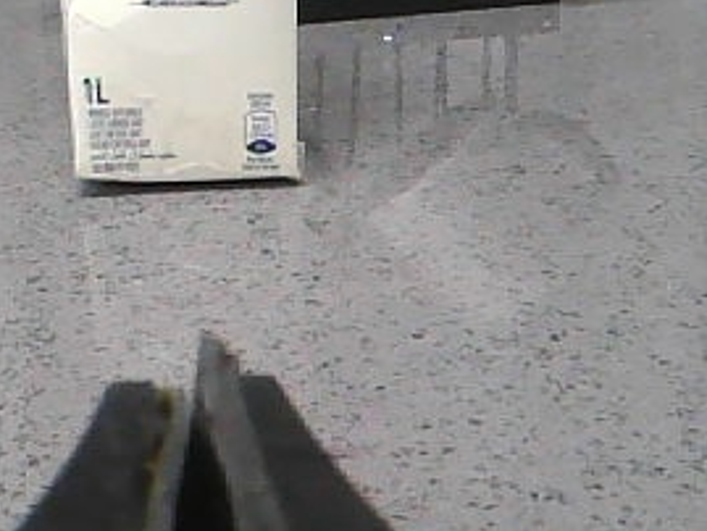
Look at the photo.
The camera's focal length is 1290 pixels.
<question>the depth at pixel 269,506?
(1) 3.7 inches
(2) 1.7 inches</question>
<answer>1</answer>
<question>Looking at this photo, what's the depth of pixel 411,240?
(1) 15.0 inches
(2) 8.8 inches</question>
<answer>1</answer>
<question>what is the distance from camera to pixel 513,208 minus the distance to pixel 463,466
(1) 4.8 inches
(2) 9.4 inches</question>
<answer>1</answer>
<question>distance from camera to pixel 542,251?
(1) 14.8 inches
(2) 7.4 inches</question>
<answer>1</answer>
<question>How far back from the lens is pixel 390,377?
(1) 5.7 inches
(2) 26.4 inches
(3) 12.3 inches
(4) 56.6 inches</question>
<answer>3</answer>
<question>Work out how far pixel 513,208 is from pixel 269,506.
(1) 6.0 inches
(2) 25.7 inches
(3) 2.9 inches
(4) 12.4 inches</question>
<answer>4</answer>
